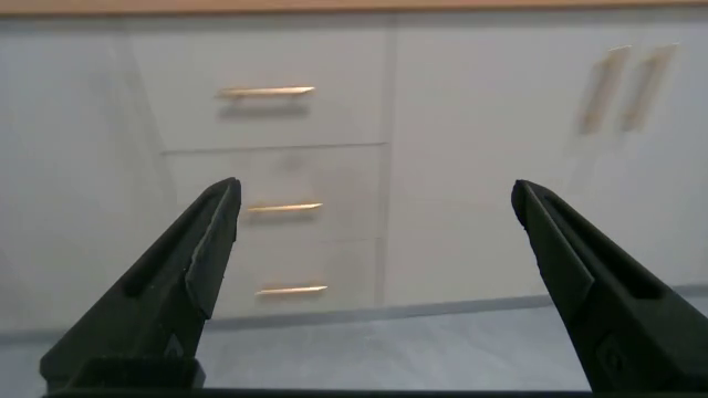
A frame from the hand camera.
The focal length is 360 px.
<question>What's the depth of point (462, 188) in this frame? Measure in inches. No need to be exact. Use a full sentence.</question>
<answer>Along the camera's viewing axis, point (462, 188) is 32 in out.</answer>
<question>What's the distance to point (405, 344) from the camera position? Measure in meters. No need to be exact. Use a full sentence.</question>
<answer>Point (405, 344) is at a depth of 0.95 m.</answer>
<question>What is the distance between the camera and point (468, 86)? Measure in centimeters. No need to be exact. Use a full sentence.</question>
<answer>Point (468, 86) lies at roughly 68 cm from the camera.</answer>
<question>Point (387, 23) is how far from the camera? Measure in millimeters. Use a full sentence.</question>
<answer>The depth of point (387, 23) is 596 mm.</answer>
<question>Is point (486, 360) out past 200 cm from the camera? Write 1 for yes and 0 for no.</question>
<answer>0</answer>
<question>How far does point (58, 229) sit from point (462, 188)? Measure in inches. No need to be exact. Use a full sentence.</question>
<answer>Point (462, 188) and point (58, 229) sit about 34 in from each other.</answer>
